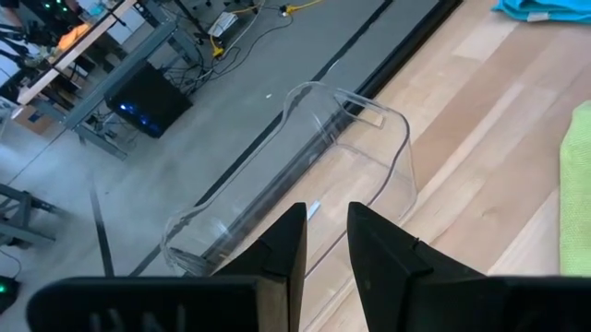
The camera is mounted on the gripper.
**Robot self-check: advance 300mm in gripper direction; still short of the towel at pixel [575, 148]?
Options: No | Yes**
No

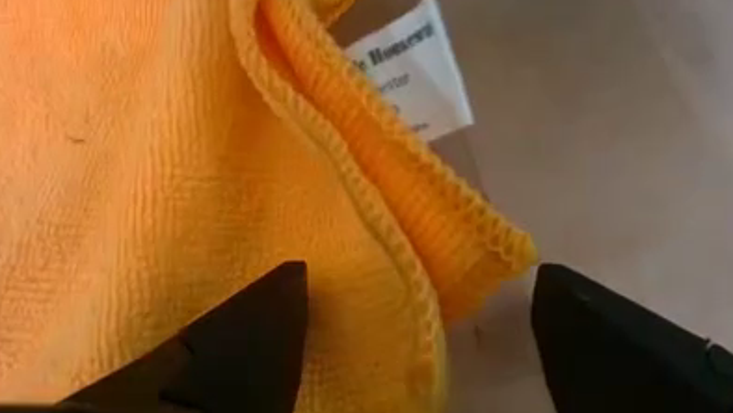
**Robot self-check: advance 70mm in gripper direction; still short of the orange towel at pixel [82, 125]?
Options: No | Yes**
No

